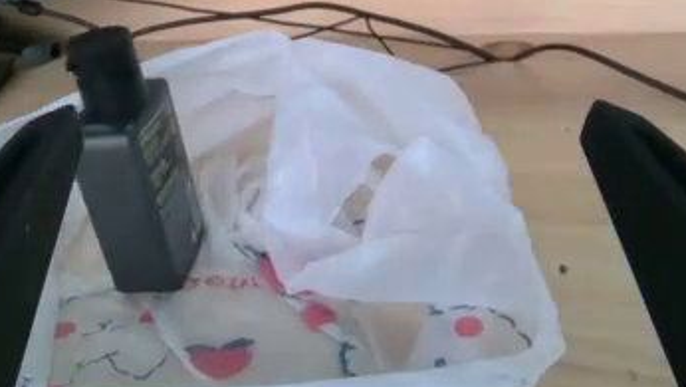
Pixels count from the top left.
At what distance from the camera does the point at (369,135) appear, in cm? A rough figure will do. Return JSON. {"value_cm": 34}
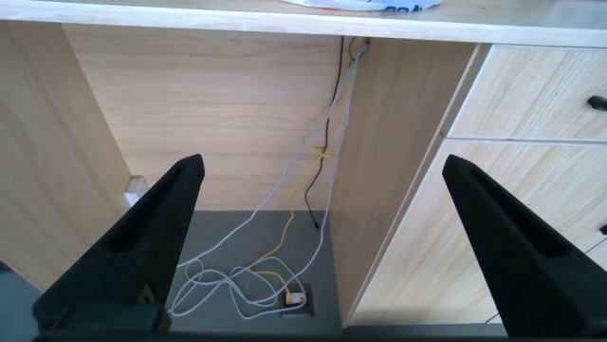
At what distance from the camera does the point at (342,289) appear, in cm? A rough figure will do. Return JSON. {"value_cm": 100}
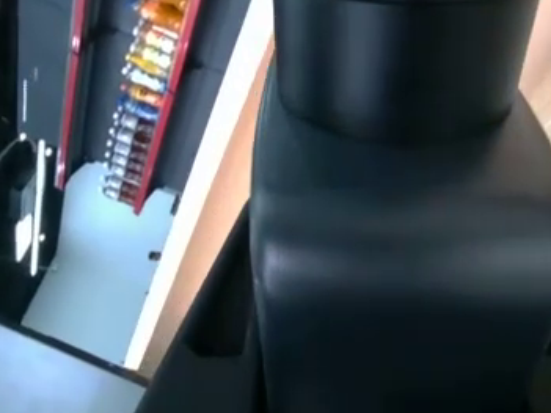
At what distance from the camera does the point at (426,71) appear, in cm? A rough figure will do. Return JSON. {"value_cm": 6}
